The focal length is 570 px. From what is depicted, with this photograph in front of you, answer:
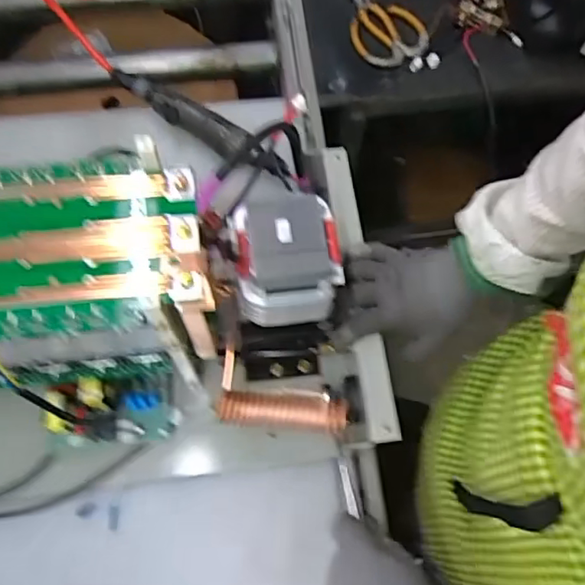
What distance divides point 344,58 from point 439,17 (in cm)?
15.3

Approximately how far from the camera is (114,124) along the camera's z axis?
0.777 metres

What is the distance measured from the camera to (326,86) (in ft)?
2.551

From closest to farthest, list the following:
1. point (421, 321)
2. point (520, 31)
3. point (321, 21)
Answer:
point (421, 321) < point (520, 31) < point (321, 21)

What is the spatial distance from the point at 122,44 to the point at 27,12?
216 millimetres

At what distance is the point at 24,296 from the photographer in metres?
0.404

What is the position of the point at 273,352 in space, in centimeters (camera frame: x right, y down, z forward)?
(-1.9, 6.2, 58.8)

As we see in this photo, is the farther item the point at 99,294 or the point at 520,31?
the point at 520,31

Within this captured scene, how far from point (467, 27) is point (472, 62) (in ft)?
0.193

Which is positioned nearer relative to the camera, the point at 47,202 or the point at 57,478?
the point at 47,202

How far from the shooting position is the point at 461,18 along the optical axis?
2.640ft

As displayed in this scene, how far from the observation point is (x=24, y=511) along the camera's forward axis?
0.566 metres

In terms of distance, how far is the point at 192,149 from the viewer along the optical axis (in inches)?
30.92

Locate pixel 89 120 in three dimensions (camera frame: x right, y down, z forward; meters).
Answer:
(-0.272, -0.230, 0.768)

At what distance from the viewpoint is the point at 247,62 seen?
83.2 centimetres

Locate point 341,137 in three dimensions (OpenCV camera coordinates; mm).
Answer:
(72, -227, 840)

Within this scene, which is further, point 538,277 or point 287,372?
point 287,372

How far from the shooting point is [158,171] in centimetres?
44.8

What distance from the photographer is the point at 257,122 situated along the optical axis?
2.603ft

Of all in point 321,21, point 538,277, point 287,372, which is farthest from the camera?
point 321,21

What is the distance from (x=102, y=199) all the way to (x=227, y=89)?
18.68 inches

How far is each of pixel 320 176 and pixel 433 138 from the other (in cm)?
80.8

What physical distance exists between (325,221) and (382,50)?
1.323 feet
